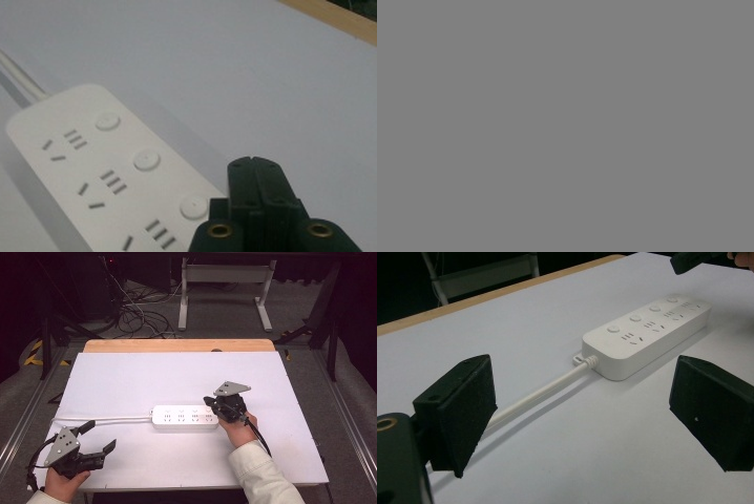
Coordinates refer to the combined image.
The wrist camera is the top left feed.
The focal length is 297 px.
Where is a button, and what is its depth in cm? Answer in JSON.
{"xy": [194, 207], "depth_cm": 15.4}
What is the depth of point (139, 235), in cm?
14.5
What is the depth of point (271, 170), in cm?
8.7
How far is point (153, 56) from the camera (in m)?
0.29
